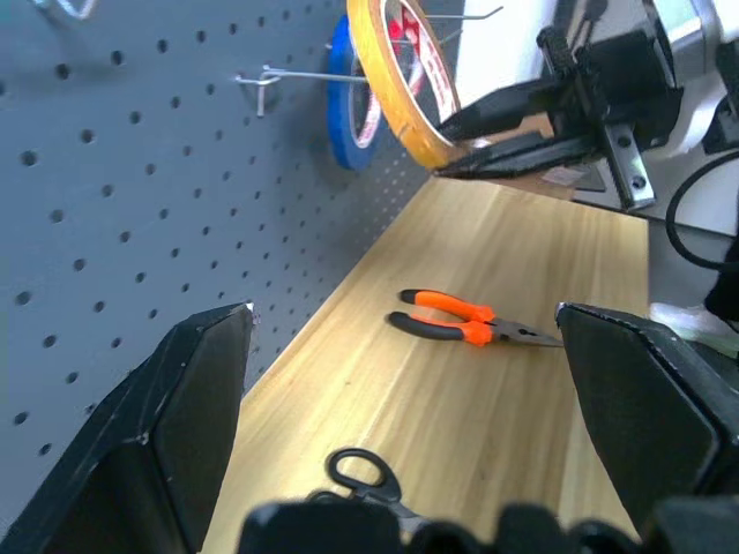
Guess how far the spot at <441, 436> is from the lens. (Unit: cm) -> roughly 33.1 cm
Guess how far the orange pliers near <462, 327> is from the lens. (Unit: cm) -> roughly 40.4 cm
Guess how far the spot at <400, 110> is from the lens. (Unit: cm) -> roughly 20.3 cm
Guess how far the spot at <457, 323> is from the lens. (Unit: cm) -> roughly 40.9 cm
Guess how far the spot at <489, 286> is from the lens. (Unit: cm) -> roughly 46.6 cm
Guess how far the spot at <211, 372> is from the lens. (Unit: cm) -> roughly 7.9 cm
